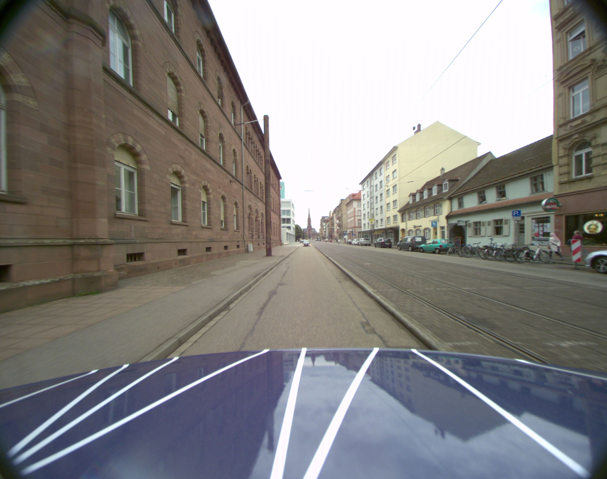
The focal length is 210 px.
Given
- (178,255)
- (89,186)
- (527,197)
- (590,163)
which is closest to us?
(89,186)

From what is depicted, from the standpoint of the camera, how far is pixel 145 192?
9062 millimetres

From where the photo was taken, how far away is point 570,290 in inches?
233

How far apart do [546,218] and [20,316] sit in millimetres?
28636

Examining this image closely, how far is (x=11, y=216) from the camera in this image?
4.50 meters

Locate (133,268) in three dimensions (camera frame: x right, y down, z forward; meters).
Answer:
(-6.56, 1.00, 8.16)

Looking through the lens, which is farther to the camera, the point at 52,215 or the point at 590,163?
the point at 590,163

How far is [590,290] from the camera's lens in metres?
5.83

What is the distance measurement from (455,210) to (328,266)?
67.5ft

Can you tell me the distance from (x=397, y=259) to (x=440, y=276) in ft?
20.4

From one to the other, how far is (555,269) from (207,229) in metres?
19.3

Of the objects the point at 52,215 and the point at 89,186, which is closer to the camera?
the point at 52,215

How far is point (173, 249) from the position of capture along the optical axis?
10659 mm

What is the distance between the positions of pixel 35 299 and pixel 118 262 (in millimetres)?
2979

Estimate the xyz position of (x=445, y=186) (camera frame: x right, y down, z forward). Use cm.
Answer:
(1806, -706, 2740)

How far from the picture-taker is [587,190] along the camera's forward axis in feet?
41.0

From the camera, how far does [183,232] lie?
11706 millimetres

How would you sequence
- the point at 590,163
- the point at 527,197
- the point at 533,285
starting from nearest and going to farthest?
1. the point at 533,285
2. the point at 590,163
3. the point at 527,197

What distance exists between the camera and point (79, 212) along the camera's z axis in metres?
5.65

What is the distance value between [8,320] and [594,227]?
23.9 meters

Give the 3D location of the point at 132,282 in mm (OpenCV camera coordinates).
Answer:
(-6327, 1507, 7843)

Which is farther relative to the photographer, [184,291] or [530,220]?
[530,220]

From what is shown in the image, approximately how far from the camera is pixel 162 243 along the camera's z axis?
389 inches
